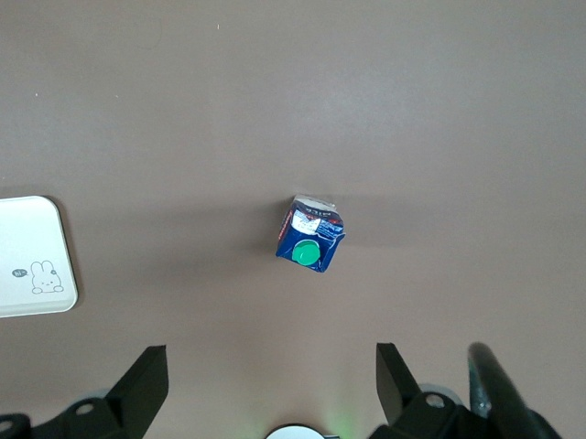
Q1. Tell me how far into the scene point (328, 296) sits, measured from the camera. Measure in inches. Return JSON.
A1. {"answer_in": 25.7}

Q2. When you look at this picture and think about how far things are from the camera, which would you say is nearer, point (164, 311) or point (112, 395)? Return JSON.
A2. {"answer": "point (112, 395)"}

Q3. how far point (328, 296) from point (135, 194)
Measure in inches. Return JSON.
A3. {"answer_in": 15.3}

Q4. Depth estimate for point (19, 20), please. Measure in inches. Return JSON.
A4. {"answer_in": 22.2}

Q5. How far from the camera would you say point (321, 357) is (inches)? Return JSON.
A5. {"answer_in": 26.7}

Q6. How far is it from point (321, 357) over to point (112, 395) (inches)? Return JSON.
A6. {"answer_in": 23.9}

